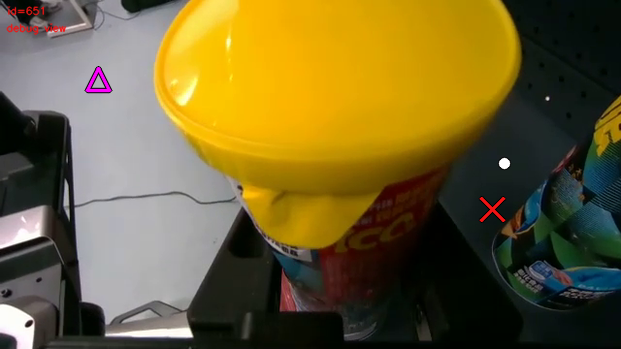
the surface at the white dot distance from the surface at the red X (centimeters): 5.4
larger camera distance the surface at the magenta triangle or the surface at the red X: surface at the magenta triangle
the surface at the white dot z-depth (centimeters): 28.8
